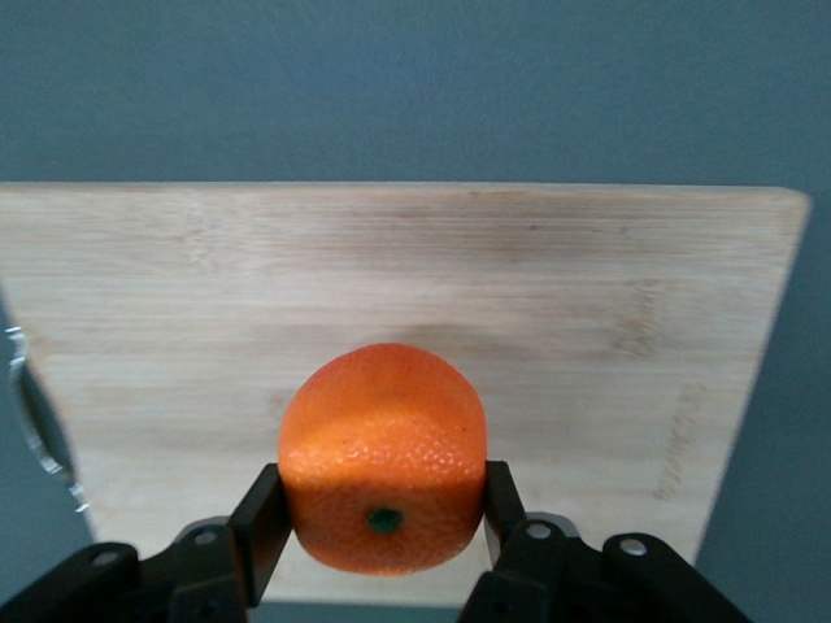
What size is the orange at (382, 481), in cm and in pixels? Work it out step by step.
Physical span ≈ 6.9 cm
Edge pixels: (382, 344), (382, 574)
Span in pixels = 574 - 344 = 230 px
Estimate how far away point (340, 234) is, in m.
0.200
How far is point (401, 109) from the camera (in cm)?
19.1
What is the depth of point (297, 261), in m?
0.205
